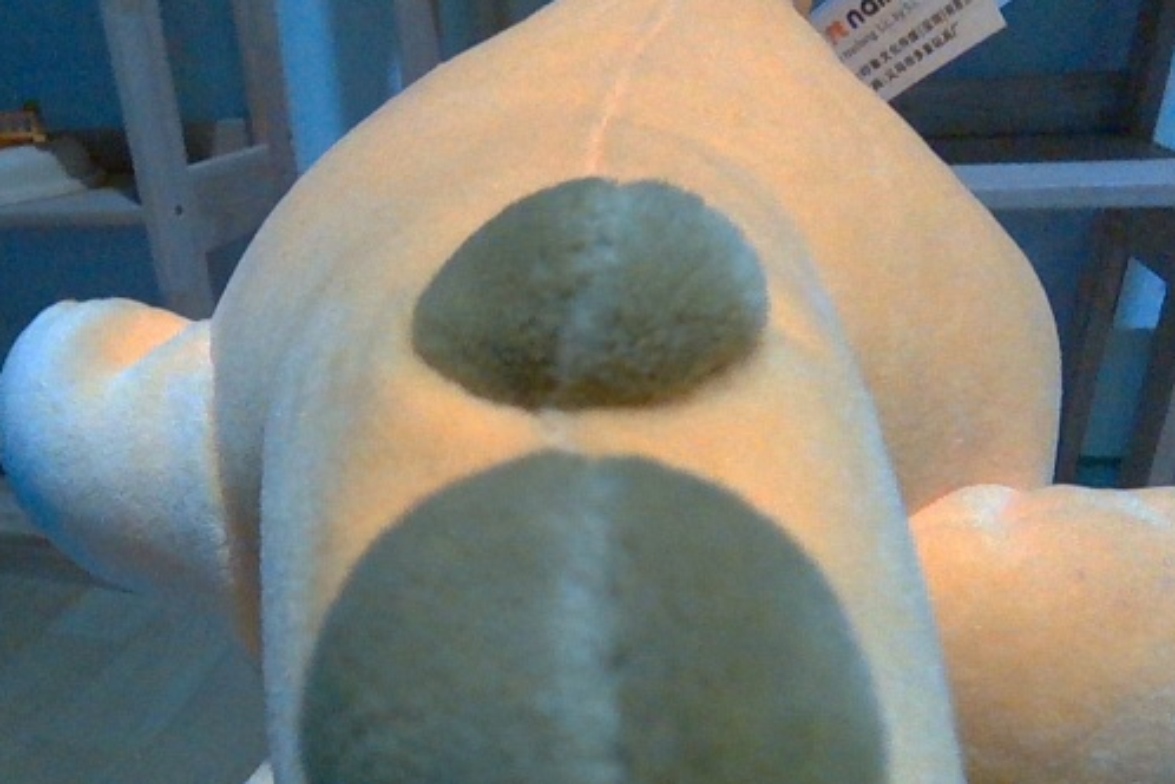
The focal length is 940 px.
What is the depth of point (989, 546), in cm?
9.8
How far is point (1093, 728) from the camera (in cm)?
9.1
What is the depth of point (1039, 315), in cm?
12.3
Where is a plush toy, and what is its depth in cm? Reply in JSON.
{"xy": [508, 329], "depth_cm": 6.4}
